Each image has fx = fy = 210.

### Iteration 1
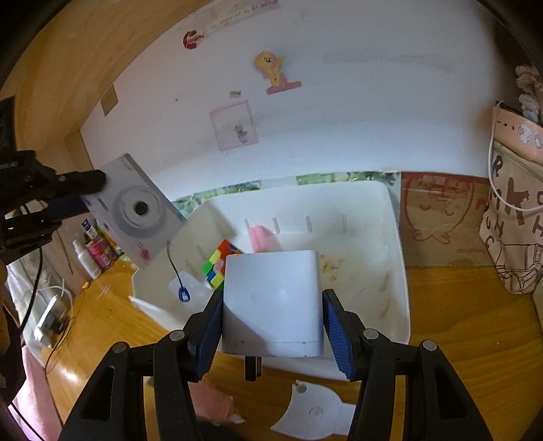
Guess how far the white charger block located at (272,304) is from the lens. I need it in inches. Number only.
3.9

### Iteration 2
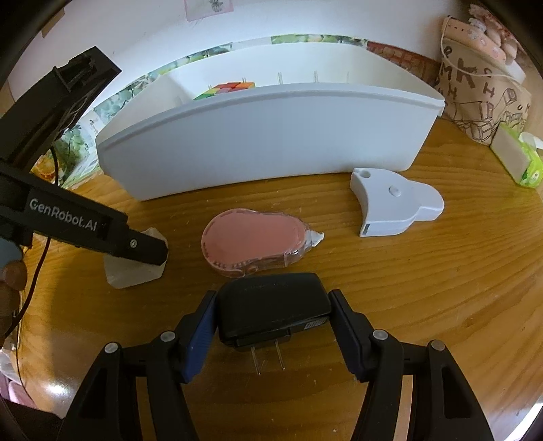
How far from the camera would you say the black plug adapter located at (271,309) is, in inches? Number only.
3.8
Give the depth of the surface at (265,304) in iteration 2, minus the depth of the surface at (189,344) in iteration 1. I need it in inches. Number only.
1.2

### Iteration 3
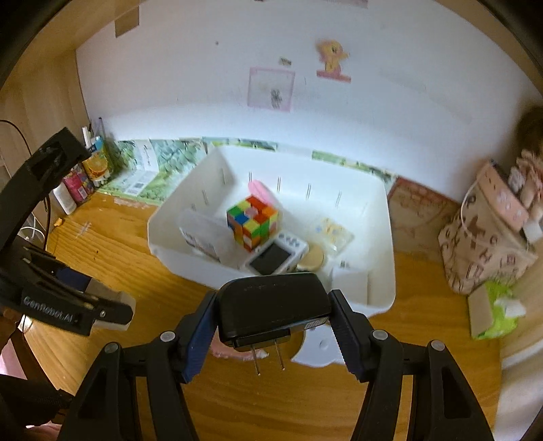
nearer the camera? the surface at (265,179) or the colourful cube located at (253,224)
colourful cube located at (253,224)

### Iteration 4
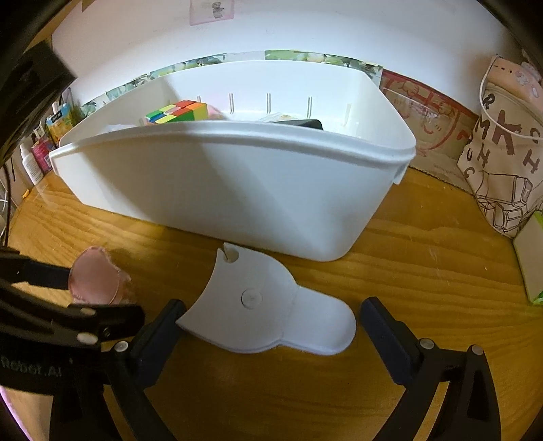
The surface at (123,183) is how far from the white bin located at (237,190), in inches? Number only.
3.4
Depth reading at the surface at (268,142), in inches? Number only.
2.5

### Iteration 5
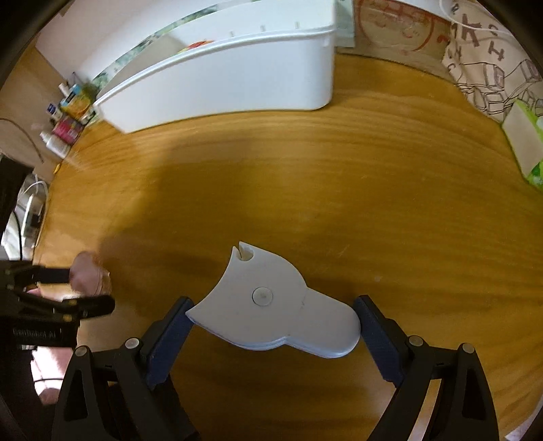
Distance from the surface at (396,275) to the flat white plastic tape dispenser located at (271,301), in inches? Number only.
3.1
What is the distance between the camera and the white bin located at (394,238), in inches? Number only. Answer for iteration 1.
6.7
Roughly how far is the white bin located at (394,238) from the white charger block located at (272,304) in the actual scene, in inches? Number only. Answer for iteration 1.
5.4
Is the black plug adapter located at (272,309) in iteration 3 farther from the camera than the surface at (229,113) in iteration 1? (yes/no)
no
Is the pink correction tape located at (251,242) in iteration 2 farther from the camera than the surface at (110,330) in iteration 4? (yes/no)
yes
